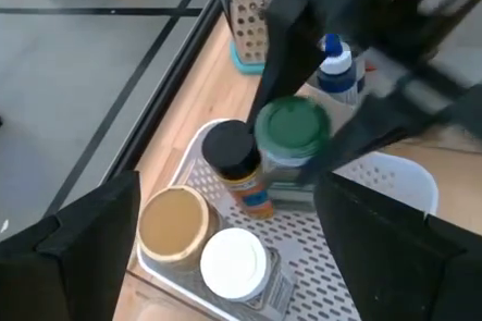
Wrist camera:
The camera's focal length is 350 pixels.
remaining TCP advance to the black-lidded jar at column 230, row 148? Report lengths in inches.
6.2 inches.
remaining TCP advance to the green-lidded jar at column 293, row 121? Report lengths in inches.
4.2 inches.
Sideways adjustment for the green-lidded jar at column 293, row 121? Report lengths in inches.
Right 1.9 inches.
